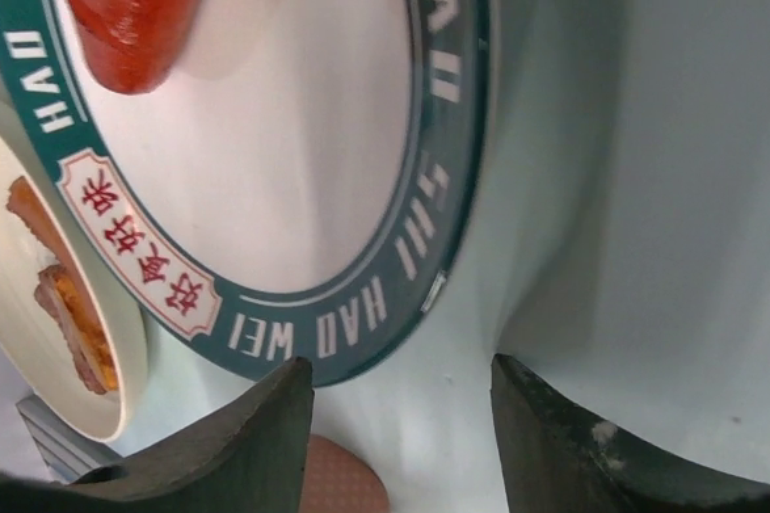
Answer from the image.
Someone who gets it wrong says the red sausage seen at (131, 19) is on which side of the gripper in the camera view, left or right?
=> Right
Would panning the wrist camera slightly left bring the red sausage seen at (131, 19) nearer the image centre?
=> Yes
